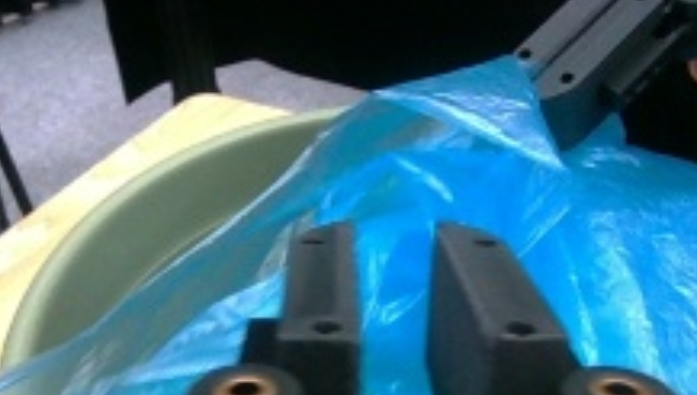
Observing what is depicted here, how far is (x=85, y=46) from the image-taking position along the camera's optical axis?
2.25 metres

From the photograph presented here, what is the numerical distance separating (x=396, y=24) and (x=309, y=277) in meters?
1.42

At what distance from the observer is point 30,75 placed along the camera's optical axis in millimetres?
2090

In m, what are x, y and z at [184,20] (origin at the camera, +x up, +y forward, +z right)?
(0.369, 1.498, -0.346)

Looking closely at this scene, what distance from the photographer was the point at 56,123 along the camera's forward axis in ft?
6.10

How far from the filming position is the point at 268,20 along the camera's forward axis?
5.316 ft

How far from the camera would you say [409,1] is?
142.4 cm

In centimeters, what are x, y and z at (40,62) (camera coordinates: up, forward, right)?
(41.2, 215.5, -94.9)

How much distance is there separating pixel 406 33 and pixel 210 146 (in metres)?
1.26

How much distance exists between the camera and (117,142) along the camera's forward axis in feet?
5.83

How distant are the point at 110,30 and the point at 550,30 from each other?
1.47 metres

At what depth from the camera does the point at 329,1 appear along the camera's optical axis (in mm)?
1512

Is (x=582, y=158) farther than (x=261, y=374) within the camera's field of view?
Yes

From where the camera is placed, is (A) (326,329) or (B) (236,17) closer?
(A) (326,329)

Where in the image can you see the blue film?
(647,261)

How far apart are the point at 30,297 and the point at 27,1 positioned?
2537 millimetres

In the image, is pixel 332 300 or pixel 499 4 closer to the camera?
pixel 332 300

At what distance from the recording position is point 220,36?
1.64 metres
